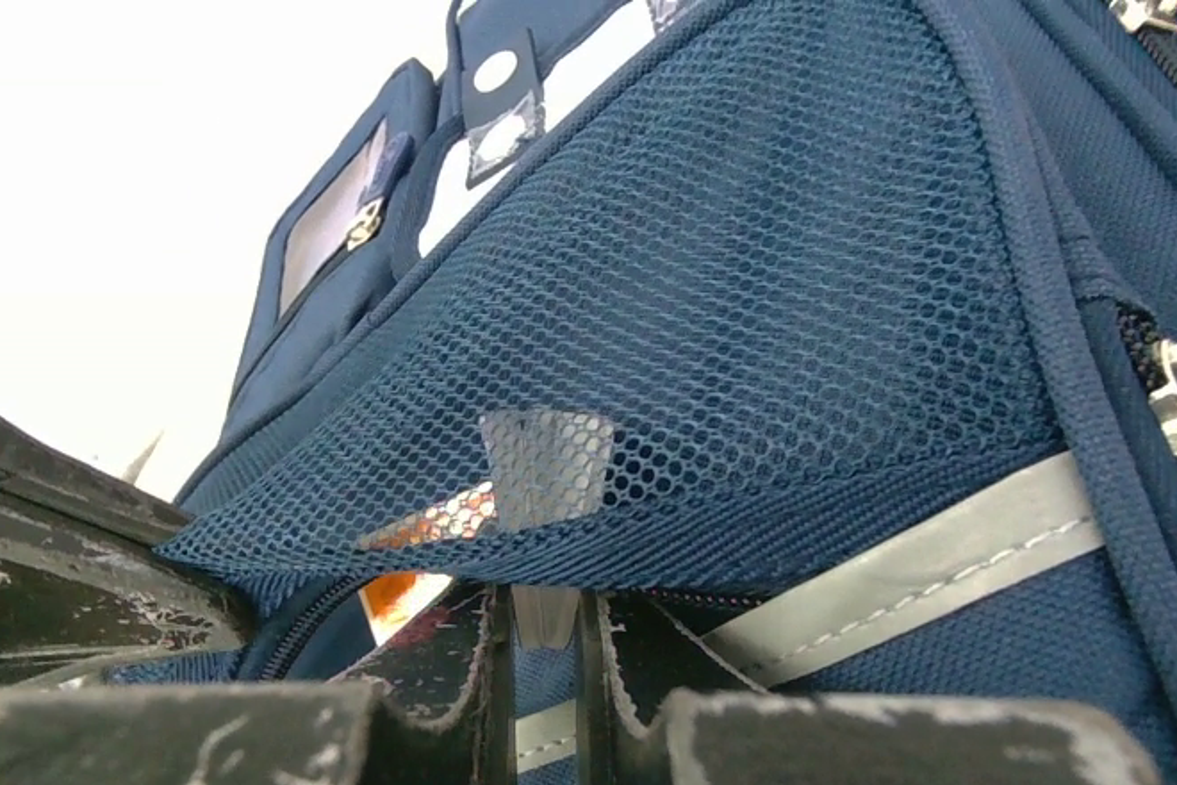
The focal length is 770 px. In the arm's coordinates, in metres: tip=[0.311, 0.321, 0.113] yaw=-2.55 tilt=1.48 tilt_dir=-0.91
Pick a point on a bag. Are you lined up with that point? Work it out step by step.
Bag: at (846, 357)
Going straight down, the gripper lands at: (556, 539)
Gap right in the picture ≈ 0.067 m
Gap up in the picture ≈ -0.005 m, after correcting for the viewing angle (in raw pixels, the point is above the landing spot)
Picture right, in the arm's axes = (cos(yaw), sin(yaw)) = (cos(-2.55), sin(-2.55)) = (-0.830, -0.558)
Picture up, in the arm's axes = (-sin(yaw), cos(yaw)) = (0.558, -0.830)
Move = gap right × picture right + gap up × picture up = 0.067 × (-0.830, -0.558) + (-0.005) × (0.558, -0.830) = (-0.058, -0.033) m
New position = tip + move = (0.311, 0.321) + (-0.058, -0.033) = (0.253, 0.288) m
Distance to move = √((-0.058)² + (-0.033)²) = 0.067 m
Lined up (within 0.02 m)? 0.067 ≥ 0.02, so no
